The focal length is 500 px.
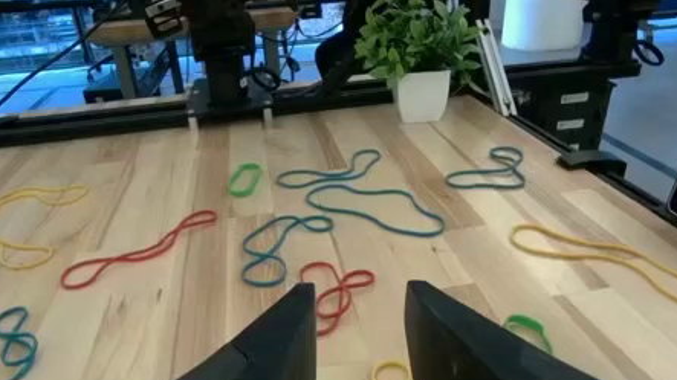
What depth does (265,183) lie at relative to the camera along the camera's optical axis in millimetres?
523

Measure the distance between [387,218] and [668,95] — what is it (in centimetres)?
339.1

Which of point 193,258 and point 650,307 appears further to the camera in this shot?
point 193,258

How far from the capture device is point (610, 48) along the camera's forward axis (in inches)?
31.91

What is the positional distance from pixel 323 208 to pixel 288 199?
0.136ft

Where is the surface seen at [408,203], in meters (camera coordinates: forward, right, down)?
(0.469, 0.065, 0.013)

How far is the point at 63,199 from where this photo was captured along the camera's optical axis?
1.692ft

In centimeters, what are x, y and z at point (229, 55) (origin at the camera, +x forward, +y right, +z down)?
(68.5, -15.0, -18.4)

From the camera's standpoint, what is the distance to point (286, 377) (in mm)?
63

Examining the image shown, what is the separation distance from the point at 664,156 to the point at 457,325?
8.959ft

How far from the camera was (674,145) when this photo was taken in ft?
8.07

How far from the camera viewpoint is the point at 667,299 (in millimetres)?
330

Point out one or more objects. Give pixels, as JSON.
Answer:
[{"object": "red band", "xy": [332, 290]}]

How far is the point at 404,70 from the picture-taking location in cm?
62.7

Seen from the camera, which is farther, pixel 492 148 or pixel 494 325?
pixel 492 148

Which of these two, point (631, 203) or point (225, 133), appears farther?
point (225, 133)

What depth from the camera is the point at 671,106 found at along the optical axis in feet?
9.72

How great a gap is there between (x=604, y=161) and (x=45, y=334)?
52.2 cm
